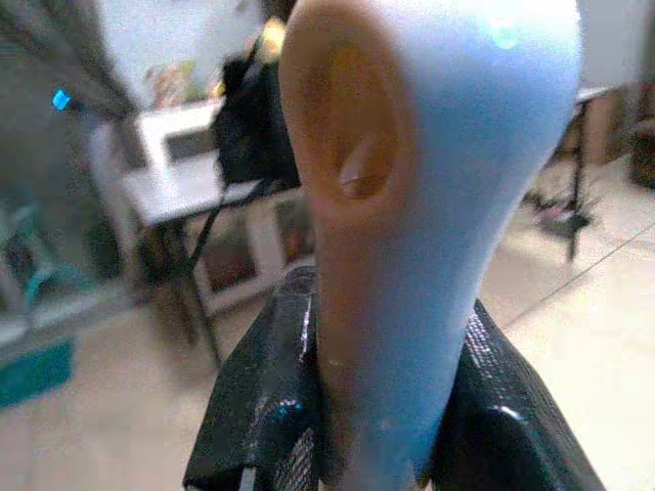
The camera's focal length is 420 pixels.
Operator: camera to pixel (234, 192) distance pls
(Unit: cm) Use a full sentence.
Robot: Measured from the camera, pixel (234, 192) is 91.4 cm away.
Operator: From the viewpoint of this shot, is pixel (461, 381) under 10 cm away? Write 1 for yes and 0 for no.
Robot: 1
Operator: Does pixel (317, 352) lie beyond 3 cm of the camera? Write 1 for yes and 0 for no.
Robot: 1
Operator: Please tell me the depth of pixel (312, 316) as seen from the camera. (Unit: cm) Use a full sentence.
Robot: Pixel (312, 316) appears at a camera distance of 6.7 cm.
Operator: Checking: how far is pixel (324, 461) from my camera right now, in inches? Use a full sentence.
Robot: From where the picture was taken, pixel (324, 461) is about 2.8 in away.
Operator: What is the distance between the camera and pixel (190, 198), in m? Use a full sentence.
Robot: Relative to the camera, pixel (190, 198) sits at a depth of 0.925 m.
